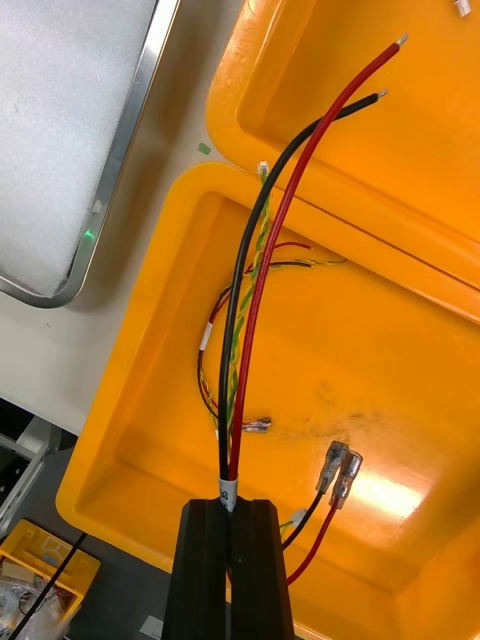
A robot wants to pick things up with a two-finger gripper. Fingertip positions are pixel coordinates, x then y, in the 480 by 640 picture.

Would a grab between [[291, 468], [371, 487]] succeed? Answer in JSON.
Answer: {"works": true}

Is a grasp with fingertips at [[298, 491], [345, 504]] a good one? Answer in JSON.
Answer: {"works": true}

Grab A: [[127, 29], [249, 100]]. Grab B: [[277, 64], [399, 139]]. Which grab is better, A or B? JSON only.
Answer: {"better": "B", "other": "misses"}

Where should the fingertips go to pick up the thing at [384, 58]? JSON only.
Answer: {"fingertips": [[293, 42], [390, 160]]}

